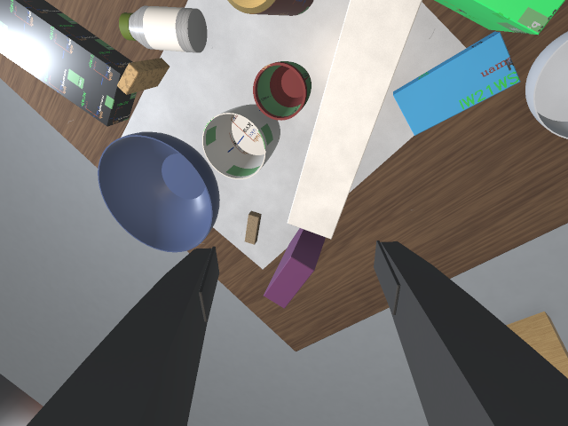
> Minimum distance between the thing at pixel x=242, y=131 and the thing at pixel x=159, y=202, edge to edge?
Approximately 2 centimeters
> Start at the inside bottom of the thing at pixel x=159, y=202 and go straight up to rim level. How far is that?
Approximately 8 centimeters
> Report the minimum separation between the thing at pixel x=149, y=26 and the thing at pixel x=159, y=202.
Approximately 10 centimeters
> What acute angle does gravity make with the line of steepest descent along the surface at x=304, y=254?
Approximately 0°
